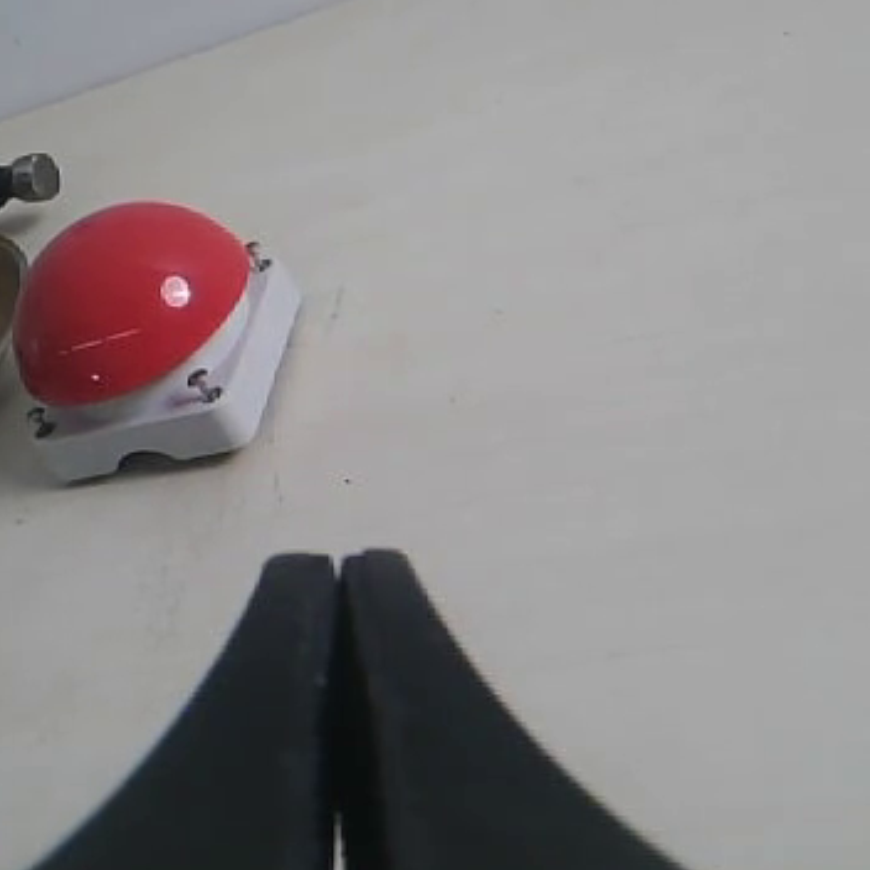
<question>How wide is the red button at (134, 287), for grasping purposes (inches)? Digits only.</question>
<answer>3.5</answer>
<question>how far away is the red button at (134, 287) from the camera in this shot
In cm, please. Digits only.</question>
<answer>41.1</answer>
